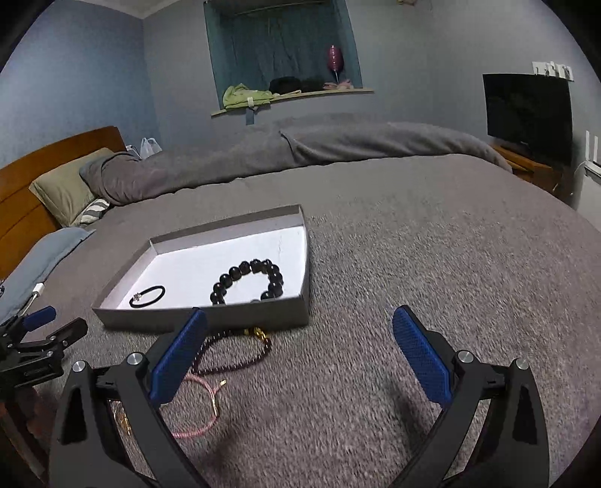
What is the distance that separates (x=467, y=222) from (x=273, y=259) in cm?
28.1

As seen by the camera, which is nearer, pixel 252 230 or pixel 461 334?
pixel 461 334

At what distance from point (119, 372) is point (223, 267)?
0.250m

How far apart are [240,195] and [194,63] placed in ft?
7.188

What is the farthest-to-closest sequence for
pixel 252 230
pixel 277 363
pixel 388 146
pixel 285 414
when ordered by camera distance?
1. pixel 388 146
2. pixel 252 230
3. pixel 277 363
4. pixel 285 414

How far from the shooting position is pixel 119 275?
0.923ft

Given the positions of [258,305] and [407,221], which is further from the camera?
[407,221]

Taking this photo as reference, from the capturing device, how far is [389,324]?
17.0 centimetres

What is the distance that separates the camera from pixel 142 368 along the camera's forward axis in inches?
2.26

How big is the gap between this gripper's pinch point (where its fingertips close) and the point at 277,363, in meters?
0.064

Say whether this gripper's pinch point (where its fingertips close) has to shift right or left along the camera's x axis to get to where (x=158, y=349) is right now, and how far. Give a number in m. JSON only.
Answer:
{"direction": "left", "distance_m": 0.054}

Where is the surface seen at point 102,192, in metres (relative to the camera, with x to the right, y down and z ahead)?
(-0.962, -0.264, 0.815)

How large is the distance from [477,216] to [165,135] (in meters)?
2.663

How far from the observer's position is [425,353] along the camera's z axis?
0.071 metres

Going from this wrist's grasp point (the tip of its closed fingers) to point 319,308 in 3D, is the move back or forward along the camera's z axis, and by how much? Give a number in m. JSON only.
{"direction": "forward", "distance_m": 0.076}

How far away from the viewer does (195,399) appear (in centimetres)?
13.6

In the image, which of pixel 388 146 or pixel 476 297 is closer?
pixel 476 297

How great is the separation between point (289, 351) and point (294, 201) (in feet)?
1.086

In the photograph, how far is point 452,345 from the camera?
13.2 centimetres

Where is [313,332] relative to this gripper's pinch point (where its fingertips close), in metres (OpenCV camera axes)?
(0.012, 0.035, 0.053)

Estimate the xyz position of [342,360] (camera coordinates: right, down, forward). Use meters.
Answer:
(0.033, 0.083, 0.151)

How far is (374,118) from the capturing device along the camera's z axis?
1.044m

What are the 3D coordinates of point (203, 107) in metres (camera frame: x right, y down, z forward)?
(-0.940, -1.389, 1.876)

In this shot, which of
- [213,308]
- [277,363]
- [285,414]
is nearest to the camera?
[285,414]

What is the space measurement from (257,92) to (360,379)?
2.373m

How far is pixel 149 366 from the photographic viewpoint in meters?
0.060

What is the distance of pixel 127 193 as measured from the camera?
0.813m
